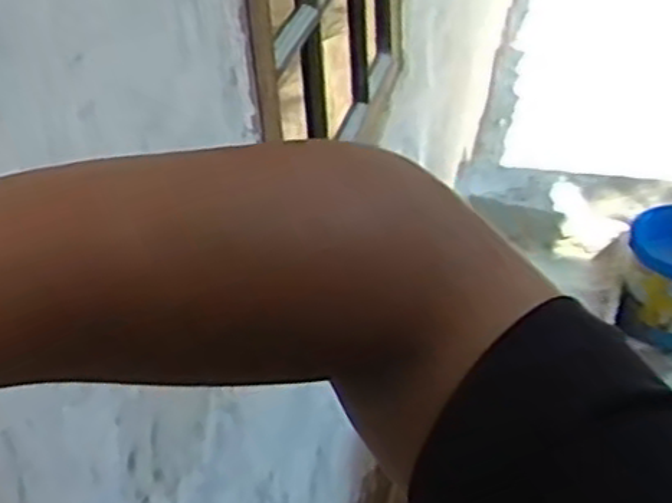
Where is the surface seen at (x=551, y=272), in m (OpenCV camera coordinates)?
(0.380, 0.037, 1.583)

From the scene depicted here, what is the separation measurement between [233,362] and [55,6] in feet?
0.925

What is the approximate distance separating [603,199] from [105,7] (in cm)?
142.2

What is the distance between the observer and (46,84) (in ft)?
1.570

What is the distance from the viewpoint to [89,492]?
589 millimetres

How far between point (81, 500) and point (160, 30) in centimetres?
31.4

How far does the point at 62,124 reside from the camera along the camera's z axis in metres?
0.501

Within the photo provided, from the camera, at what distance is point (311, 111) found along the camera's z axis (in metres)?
1.061

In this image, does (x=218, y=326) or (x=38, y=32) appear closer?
(x=218, y=326)

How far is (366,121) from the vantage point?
1281 millimetres

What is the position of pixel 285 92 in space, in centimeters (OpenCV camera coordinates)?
(-5.9, -18.5, 104.5)

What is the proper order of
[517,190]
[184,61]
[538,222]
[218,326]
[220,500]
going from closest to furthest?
[218,326]
[184,61]
[220,500]
[538,222]
[517,190]

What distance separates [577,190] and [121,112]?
1.333m

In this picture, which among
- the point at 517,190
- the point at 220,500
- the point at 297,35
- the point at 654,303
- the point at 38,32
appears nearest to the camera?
the point at 38,32

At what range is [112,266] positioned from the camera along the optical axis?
251mm

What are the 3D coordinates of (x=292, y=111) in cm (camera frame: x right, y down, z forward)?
(-5.1, -16.6, 105.9)

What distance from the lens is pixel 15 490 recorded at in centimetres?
50.0

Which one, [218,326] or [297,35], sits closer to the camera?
[218,326]

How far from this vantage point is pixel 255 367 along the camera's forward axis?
0.286 meters

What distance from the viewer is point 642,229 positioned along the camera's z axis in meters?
1.428

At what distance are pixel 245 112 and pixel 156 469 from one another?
312mm

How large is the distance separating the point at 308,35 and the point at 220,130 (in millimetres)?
309

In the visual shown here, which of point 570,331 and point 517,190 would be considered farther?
point 517,190
